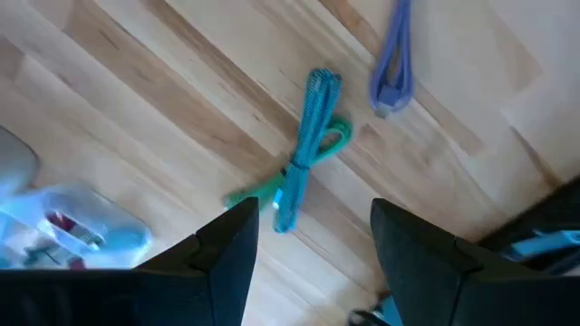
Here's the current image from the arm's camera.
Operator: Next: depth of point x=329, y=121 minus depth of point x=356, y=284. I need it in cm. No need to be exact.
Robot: approximately -7 cm
